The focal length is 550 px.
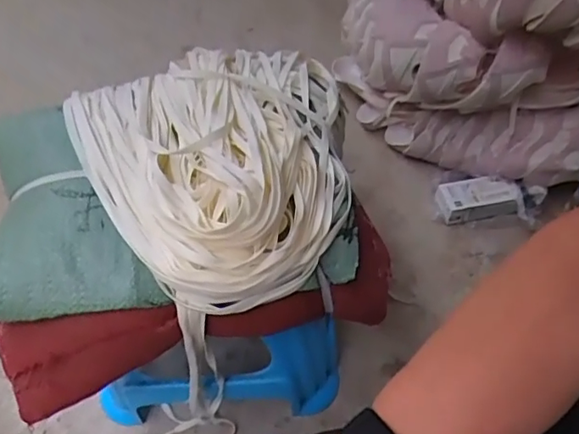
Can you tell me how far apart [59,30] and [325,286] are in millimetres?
804

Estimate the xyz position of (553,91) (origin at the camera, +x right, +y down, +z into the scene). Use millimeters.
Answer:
(392, -186, 809)

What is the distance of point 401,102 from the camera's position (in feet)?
3.037

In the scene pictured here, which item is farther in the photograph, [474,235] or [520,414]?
[474,235]

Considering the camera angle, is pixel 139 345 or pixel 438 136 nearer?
pixel 139 345

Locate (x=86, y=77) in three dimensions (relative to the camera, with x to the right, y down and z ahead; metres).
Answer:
(-0.388, -0.267, 1.046)

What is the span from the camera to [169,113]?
1.745 ft

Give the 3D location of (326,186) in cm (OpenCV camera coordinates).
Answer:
(3.5, -2.8, 50.8)

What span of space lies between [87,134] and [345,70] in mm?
656

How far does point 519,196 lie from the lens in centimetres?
86.8

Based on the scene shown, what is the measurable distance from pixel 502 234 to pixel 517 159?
4.79 inches

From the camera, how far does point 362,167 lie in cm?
97.4

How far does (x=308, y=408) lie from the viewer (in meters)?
0.716

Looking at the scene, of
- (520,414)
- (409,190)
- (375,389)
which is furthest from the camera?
(409,190)

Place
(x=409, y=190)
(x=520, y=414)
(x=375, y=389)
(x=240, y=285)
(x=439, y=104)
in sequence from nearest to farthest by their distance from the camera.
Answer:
(x=520, y=414)
(x=240, y=285)
(x=375, y=389)
(x=439, y=104)
(x=409, y=190)

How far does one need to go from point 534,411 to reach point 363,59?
30.81 inches

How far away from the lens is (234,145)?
0.481 metres

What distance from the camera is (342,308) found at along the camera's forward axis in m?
0.525

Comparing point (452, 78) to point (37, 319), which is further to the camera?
point (452, 78)

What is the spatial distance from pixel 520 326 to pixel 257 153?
0.258m

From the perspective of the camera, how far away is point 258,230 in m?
0.441

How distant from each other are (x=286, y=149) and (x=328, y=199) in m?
0.060

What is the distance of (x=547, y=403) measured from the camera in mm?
288
